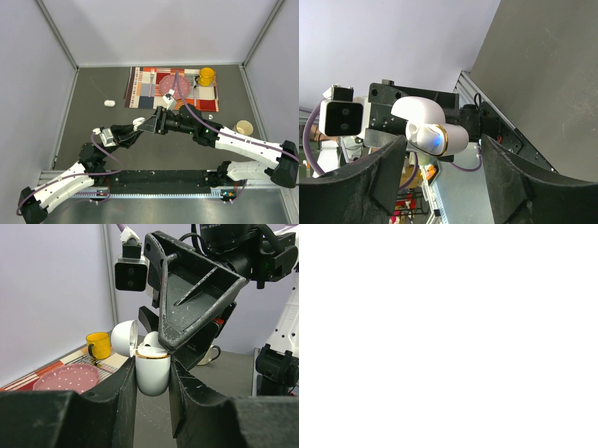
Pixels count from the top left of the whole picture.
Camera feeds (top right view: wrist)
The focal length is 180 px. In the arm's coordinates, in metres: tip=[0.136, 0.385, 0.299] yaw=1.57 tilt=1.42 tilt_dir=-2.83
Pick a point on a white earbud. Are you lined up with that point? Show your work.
White earbud: pixel (424, 137)
Where the gripper would land, going straight down: (444, 138)
Offset right in the image ≈ 0.021 m (measured in the arm's xy plane; from this camera angle, the point appears left of the landing spot)
Offset up in the image ≈ -0.006 m
Image right, in the arm's axes = (cos(yaw), sin(yaw)) = (cos(1.57), sin(1.57)) = (0.001, 1.000)
Image up, in the arm's axes = (-sin(yaw), cos(yaw)) = (-1.000, 0.001)
Move = offset right × image right + offset up × image up = 0.021 × (0.001, 1.000) + (-0.006) × (-1.000, 0.001) = (0.006, 0.021) m
Target = tip + move = (0.136, 0.385) + (0.006, 0.021) = (0.142, 0.406) m
Distance to move = √(0.006² + 0.021²) = 0.022 m
Lined up (within 0.02 m)? 0.022 ≥ 0.02, so no
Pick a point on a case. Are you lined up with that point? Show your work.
Case: pixel (455, 136)
Where the gripper would land, going straight down: (444, 138)
Offset right in the image ≈ 0.028 m
Offset up in the image ≈ -0.005 m
Image right, in the arm's axes = (cos(yaw), sin(yaw)) = (cos(1.57), sin(1.57)) = (0.001, 1.000)
Image up, in the arm's axes = (-sin(yaw), cos(yaw)) = (-1.000, 0.001)
Move = offset right × image right + offset up × image up = 0.028 × (0.001, 1.000) + (-0.005) × (-1.000, 0.001) = (0.005, 0.028) m
Target = tip + move = (0.136, 0.385) + (0.005, 0.028) = (0.141, 0.413) m
Distance to move = √(0.005² + 0.028²) = 0.028 m
Lined up (within 0.02 m)? 0.028 ≥ 0.02, so no
